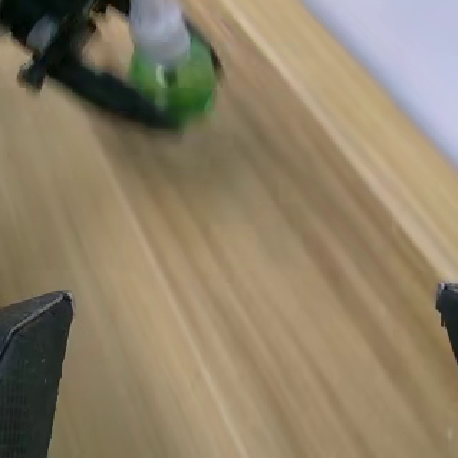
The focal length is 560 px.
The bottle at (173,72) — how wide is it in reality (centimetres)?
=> 3.9 centimetres
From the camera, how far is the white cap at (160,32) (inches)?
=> 11.8 inches
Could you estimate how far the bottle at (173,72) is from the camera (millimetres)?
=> 316 millimetres
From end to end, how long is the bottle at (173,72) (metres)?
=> 0.074 metres
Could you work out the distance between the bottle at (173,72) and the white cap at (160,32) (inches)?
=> 0.9 inches
